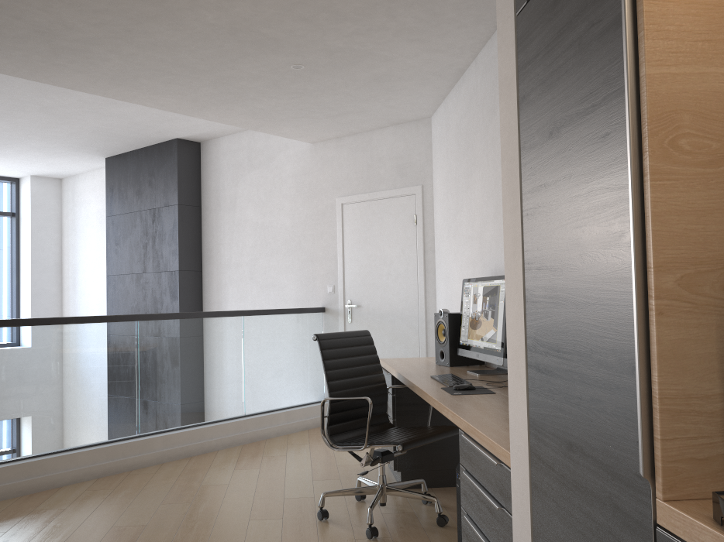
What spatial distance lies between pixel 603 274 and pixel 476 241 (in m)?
3.19

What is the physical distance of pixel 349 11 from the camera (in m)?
3.63

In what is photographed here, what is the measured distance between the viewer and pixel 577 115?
1.40 m

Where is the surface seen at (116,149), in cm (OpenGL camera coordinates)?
(-289, 144, -806)

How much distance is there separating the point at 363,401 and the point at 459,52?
2222 mm

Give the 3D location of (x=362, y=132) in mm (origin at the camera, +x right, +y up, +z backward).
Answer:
(3, 1271, -6314)

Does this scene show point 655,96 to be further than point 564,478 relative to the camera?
No

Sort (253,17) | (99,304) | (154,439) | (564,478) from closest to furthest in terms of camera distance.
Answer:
(564,478) → (253,17) → (154,439) → (99,304)

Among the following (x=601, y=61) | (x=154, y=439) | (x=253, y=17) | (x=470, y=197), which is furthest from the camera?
(x=154, y=439)

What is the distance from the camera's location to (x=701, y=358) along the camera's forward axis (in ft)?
3.69

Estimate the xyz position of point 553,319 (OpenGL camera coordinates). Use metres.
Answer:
(0.43, -0.11, -1.56)

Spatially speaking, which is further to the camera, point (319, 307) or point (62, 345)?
point (319, 307)

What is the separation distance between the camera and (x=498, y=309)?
11.8 ft

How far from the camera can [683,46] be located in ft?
3.75

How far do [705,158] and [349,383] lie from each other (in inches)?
111

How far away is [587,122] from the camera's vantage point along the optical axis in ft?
4.46

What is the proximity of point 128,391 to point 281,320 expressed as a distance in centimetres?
161

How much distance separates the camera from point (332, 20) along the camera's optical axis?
374 cm

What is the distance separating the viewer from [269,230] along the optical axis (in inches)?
279

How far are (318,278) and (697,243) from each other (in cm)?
559

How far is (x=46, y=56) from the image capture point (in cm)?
417

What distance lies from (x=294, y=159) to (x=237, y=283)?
150 cm

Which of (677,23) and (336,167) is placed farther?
(336,167)
